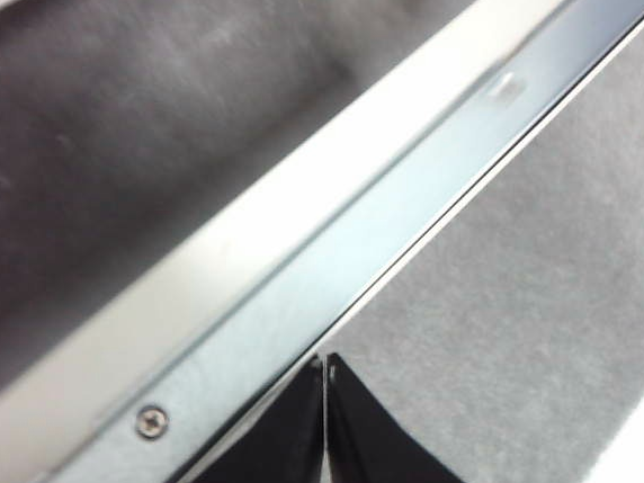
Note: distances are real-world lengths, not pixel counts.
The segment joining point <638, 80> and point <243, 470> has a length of two hundred eighty-six millimetres.
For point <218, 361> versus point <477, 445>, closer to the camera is point <218, 361>.
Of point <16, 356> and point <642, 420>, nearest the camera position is point <16, 356>.
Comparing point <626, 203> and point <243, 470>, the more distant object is point <626, 203>.
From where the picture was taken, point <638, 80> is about two hundred sixty-seven millimetres away.
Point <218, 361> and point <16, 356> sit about ninety-four millimetres from each other.
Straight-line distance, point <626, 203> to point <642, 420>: one hundred two millimetres.
